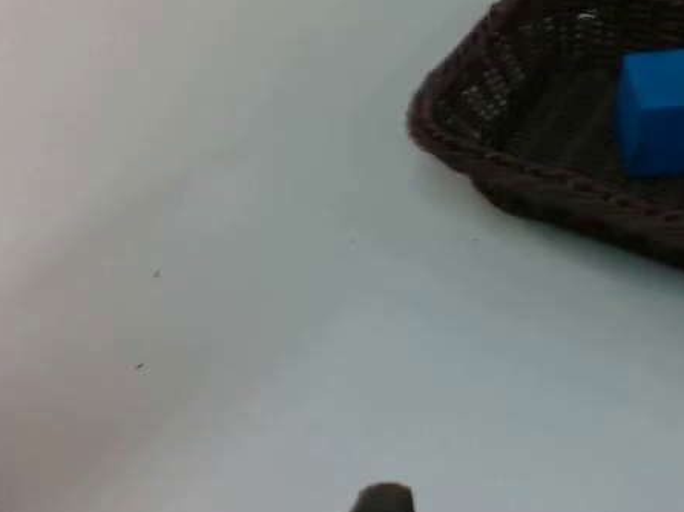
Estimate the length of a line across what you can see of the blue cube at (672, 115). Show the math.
True span ≈ 6.9 cm
Endpoints: (667, 51), (678, 172)
Span in pixels = √((678 − 667)² + (172 − 51)²) = 121 px
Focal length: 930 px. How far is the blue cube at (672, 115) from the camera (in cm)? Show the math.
Distance = focal length × true span ÷ span in pixels = 930 × 6.9 ÷ 121 = 53.0 cm
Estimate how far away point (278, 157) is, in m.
0.604
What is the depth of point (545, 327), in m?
0.499
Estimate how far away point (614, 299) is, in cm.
50.8
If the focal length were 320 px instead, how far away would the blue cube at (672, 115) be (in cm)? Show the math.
Distance = focal length × true span ÷ span in pixels = 320 × 6.9 ÷ 121 = 18.2 cm
